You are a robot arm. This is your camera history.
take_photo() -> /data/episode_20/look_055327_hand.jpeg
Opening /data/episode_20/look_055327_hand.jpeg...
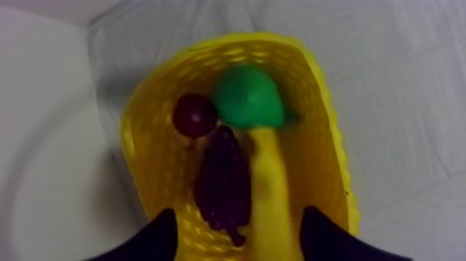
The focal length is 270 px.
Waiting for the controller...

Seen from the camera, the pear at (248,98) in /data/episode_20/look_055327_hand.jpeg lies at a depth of 24.9 cm.
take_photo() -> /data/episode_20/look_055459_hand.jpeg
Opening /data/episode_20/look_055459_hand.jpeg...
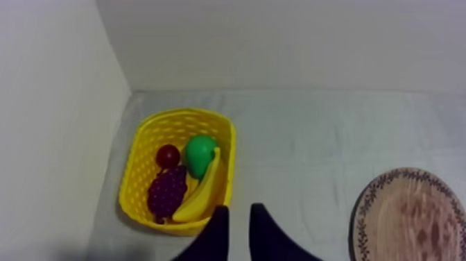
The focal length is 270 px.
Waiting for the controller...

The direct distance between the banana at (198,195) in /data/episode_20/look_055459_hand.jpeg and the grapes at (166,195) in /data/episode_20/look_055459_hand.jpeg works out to 5.7 cm.
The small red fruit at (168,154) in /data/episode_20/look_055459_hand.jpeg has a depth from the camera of 52.7 cm.
